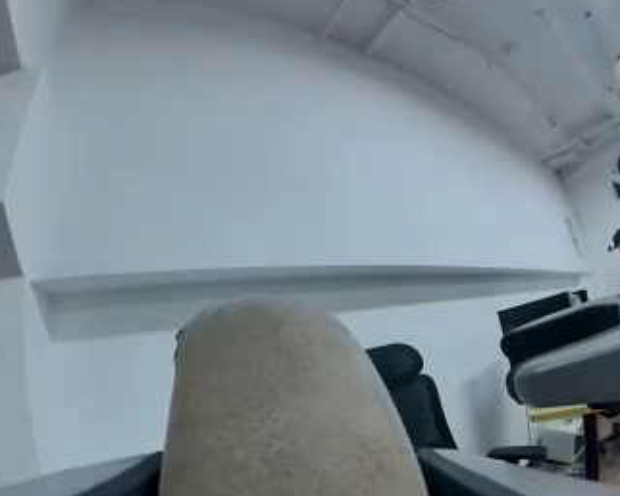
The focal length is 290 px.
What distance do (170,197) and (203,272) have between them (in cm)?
27.5

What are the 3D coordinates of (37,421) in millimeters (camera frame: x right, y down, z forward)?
(-692, 401, 472)

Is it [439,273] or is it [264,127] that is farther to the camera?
[439,273]

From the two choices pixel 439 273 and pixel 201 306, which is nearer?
pixel 201 306

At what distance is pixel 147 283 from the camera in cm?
86.8

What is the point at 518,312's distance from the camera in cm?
126.2

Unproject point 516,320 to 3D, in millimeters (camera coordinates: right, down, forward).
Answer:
(1038, 318, 1258)

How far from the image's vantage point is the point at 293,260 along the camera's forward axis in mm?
1036

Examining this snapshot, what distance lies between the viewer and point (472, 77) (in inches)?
104.41

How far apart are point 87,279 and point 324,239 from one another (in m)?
0.83

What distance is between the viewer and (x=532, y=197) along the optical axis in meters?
2.95

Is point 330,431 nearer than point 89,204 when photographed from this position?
Yes

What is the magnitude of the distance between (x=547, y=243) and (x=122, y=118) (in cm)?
363.7

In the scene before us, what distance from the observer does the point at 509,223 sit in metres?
2.22

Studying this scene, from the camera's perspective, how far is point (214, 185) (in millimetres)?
1017

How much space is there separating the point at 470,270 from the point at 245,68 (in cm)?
170.9

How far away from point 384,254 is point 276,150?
2.107 ft

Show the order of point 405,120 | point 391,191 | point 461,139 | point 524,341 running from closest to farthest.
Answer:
point 524,341 < point 391,191 < point 405,120 < point 461,139

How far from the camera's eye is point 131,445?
2.179ft

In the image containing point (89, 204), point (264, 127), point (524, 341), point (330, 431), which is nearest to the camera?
point (330, 431)

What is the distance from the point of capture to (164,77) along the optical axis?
113.9 cm

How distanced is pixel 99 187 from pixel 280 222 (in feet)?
2.05

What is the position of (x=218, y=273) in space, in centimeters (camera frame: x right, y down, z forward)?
(-30.6, 8.1, 94.8)
